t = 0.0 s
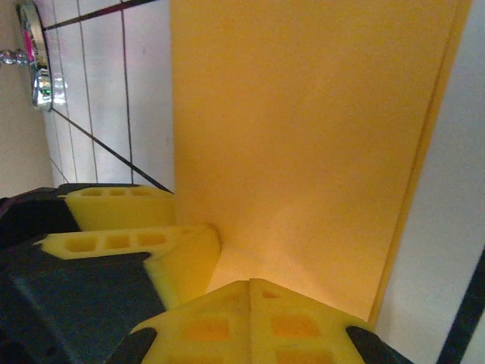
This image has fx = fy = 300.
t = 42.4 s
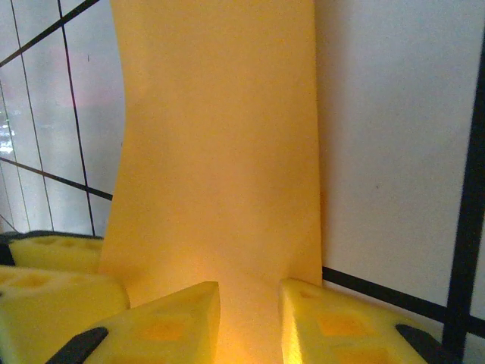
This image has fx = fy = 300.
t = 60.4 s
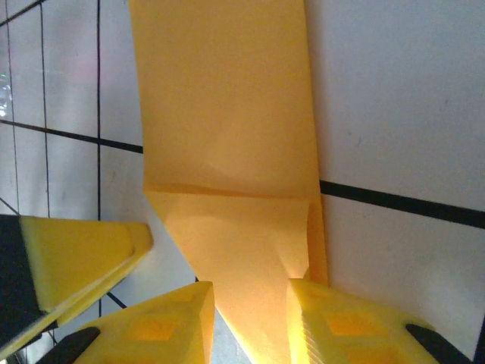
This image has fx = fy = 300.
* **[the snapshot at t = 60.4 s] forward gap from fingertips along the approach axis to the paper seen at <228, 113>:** 2 in
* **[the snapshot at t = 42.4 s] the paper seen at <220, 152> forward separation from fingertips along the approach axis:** 1 in
